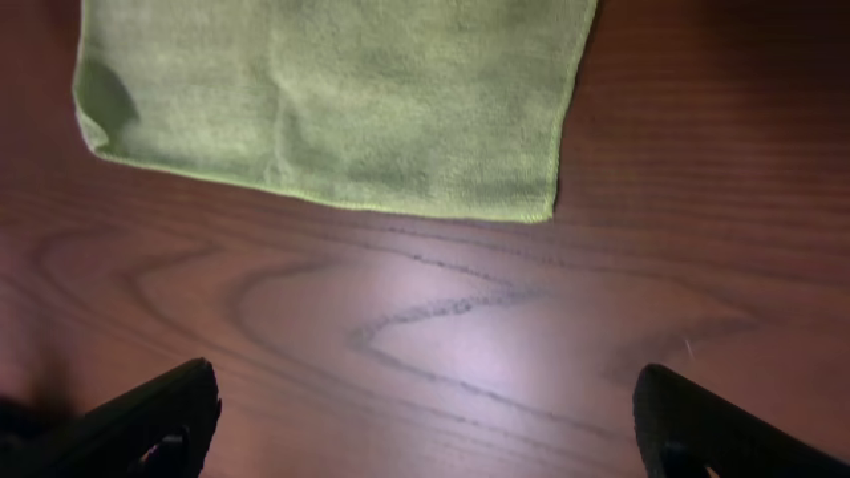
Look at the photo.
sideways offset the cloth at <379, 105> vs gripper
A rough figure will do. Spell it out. left by two centimetres
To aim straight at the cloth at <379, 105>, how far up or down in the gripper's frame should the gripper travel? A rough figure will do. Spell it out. up by four centimetres
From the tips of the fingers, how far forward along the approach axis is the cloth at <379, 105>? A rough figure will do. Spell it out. fourteen centimetres
